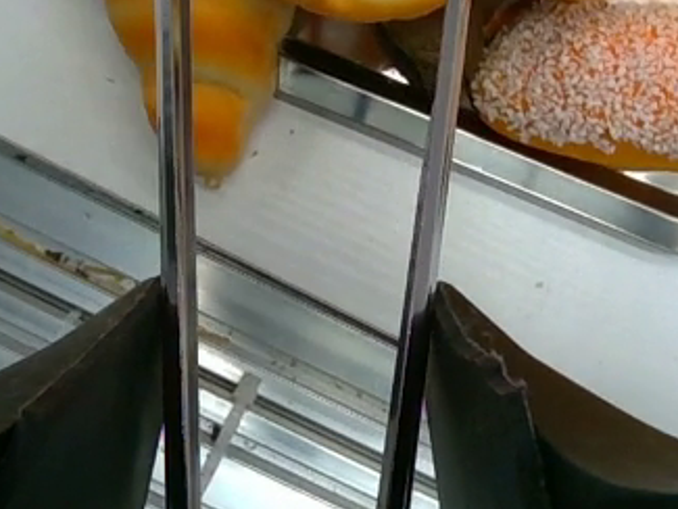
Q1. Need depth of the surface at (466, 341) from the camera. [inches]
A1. 4.5 inches

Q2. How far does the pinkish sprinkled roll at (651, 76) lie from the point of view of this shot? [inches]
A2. 9.3 inches

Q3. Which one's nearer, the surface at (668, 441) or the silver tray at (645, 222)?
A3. The surface at (668, 441)

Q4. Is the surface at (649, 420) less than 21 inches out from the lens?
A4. Yes

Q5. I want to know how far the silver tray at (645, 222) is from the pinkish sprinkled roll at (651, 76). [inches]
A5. 2.8 inches

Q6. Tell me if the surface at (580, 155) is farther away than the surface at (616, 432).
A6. Yes

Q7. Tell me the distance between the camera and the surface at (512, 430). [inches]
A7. 3.3 inches

